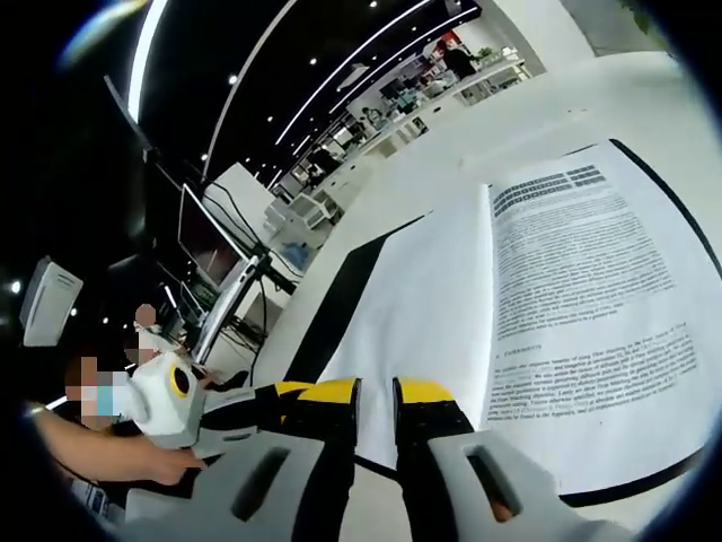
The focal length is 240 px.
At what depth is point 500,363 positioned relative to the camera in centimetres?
12.1

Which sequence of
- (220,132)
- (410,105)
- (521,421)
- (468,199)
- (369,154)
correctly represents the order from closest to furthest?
(521,421)
(468,199)
(369,154)
(220,132)
(410,105)

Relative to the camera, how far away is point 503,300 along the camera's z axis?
0.148 m

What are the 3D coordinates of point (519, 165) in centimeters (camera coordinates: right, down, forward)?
(20.0, -14.9, 25.0)

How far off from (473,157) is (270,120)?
485.9cm

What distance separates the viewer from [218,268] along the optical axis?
57.1 centimetres

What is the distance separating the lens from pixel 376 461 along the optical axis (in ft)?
0.432

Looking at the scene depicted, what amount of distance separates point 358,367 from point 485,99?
96.1 centimetres

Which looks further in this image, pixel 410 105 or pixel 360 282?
pixel 410 105

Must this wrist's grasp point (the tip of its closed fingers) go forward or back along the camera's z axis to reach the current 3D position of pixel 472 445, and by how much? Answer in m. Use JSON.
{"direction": "back", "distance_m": 0.069}

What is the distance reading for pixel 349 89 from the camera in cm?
466.5

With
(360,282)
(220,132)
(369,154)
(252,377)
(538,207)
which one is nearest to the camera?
(538,207)

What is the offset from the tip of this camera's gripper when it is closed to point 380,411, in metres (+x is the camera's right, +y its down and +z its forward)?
(0.004, 0.043, 0.037)

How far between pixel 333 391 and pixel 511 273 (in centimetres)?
14.6

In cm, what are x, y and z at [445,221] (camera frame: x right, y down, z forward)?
(9.3, -6.8, 28.2)

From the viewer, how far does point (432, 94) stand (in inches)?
98.25

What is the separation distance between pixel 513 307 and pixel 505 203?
12.4 centimetres

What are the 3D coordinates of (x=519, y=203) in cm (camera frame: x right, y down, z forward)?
(14.4, -7.0, 19.1)

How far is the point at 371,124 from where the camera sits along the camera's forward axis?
5082mm

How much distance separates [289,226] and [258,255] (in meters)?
3.274

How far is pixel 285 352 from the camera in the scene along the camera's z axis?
0.375 meters

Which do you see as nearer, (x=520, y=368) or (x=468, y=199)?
(x=520, y=368)

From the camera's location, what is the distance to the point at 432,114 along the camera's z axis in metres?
1.790

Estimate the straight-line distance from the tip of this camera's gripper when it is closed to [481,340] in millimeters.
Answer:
74

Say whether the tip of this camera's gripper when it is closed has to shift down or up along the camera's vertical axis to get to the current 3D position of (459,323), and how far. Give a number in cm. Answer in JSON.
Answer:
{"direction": "up", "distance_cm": 2.7}

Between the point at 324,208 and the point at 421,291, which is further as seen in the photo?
the point at 324,208

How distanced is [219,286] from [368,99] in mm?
6109
